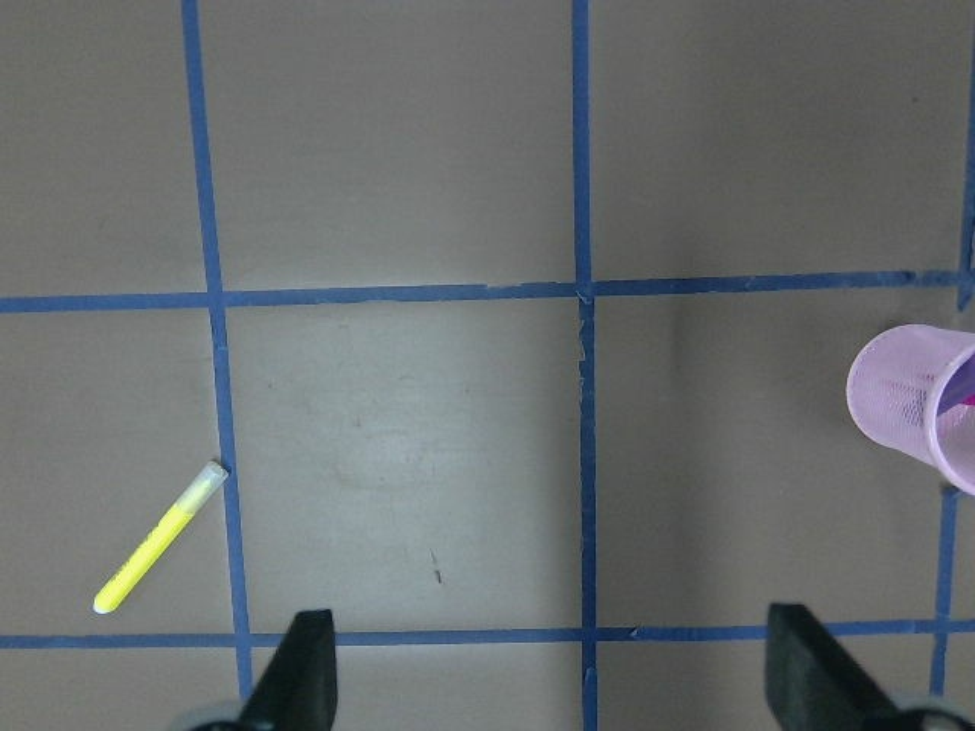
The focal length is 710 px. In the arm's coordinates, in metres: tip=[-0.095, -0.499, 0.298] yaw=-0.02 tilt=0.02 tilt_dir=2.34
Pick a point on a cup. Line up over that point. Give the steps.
Cup: at (913, 399)
Spot straight below the gripper: (520, 408)
Offset right in the image ≈ 0.213 m
Offset up in the image ≈ 0.012 m
Image right, in the arm's axes = (cos(yaw), sin(yaw)) = (cos(-0.02), sin(-0.02)) = (1.000, -0.020)
Image up, in the arm's axes = (-sin(yaw), cos(yaw)) = (0.020, 1.000)
Move = offset right × image right + offset up × image up = 0.213 × (1.000, -0.020) + 0.012 × (0.020, 1.000) = (0.213, 0.008) m
New position = tip + move = (-0.095, -0.499) + (0.213, 0.008) = (0.118, -0.491) m
Distance to move = √(0.213² + 0.008²) = 0.213 m
Already lined up (within 0.02 m)? 0.213 ≥ 0.02, so no
